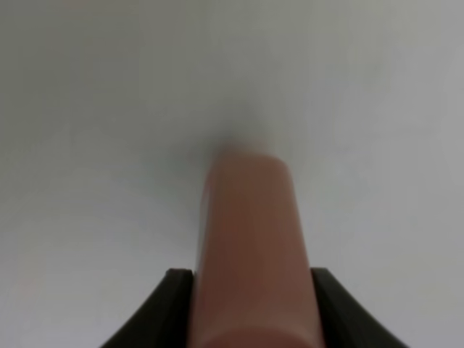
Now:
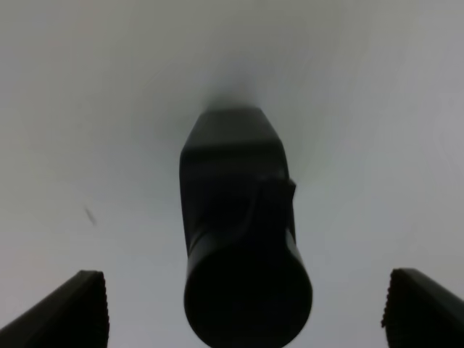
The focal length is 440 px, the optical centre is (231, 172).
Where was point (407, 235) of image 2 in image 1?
out of view
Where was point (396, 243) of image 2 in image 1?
out of view
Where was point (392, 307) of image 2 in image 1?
on the gripper
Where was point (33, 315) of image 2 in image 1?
on the gripper
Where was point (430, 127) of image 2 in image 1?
out of view
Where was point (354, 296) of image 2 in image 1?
out of view
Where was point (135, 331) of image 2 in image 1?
out of view
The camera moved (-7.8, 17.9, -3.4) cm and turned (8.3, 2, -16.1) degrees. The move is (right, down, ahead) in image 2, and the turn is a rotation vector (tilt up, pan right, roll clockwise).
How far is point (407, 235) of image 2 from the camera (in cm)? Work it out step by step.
In image 1: out of view, so can't triangulate
Depth ≈ 25.3 cm
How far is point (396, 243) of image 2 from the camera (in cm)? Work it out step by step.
In image 1: out of view, so can't triangulate
Depth ≈ 25.4 cm
